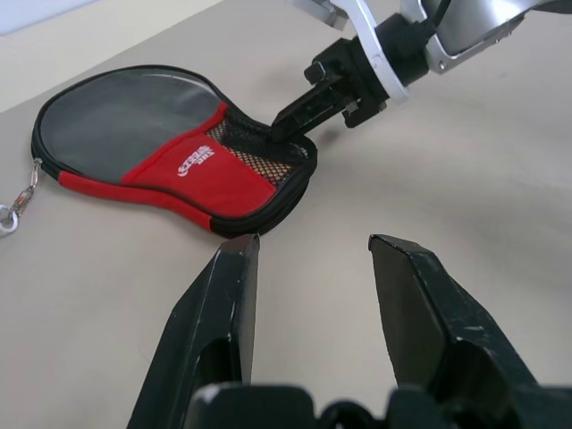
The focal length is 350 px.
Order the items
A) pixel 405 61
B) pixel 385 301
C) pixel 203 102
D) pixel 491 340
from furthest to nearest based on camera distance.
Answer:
pixel 203 102, pixel 405 61, pixel 385 301, pixel 491 340

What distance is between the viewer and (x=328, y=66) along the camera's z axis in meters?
0.25

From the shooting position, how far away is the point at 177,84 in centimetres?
36.8

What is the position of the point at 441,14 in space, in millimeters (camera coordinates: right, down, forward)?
(95, -124, 215)

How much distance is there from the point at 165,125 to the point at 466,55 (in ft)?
0.82

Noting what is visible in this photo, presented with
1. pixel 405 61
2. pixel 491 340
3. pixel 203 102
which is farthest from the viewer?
pixel 203 102

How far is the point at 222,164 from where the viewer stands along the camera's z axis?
27.8 centimetres

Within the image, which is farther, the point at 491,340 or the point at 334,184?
the point at 334,184

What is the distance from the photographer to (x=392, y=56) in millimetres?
229

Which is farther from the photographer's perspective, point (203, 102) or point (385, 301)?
point (203, 102)

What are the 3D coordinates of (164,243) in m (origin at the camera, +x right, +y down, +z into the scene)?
(-0.089, 0.020, 0.256)

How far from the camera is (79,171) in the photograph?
0.28m

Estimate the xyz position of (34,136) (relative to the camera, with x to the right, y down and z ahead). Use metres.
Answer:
(-0.222, -0.070, 0.307)

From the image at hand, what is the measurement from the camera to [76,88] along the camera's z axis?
0.35 metres

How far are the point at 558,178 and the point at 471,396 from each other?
0.30 metres

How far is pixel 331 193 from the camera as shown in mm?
285

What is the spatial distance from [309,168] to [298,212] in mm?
41

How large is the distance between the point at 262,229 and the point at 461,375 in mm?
200

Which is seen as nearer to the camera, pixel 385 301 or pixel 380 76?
pixel 385 301

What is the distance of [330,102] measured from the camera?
0.26 meters

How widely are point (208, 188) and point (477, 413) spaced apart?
0.23 metres

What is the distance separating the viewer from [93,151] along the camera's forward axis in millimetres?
301

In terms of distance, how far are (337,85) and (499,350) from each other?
0.744 ft
